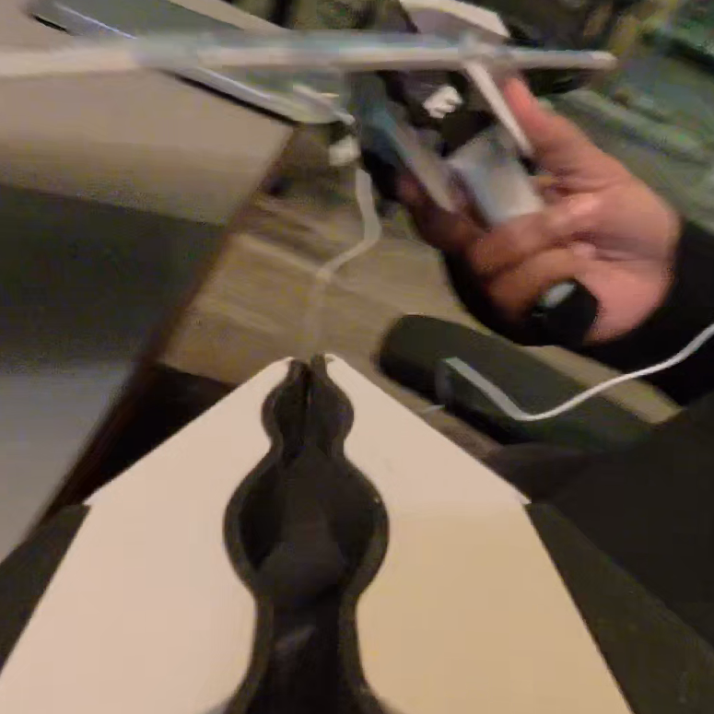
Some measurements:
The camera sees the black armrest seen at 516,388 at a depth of 18.5 in.
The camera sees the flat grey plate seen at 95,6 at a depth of 20.1 in.
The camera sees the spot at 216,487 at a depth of 3.8 in.
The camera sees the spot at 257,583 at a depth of 8.9 in.
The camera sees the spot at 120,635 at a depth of 2.9 in.
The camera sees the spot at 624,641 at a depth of 3.0 in.
